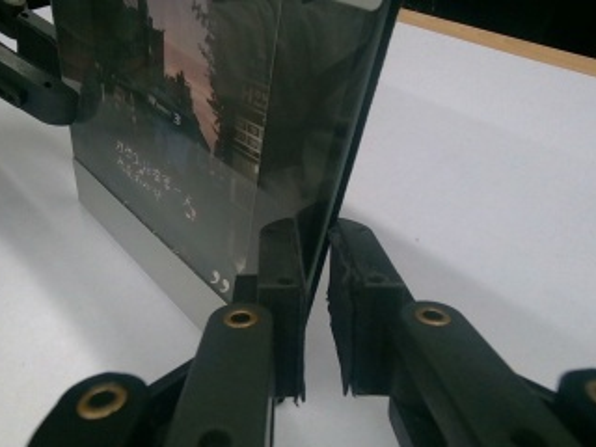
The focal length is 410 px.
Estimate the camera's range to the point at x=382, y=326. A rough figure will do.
~8 centimeters.

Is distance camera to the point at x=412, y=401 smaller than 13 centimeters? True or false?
True.

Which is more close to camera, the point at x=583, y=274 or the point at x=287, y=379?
The point at x=287, y=379.

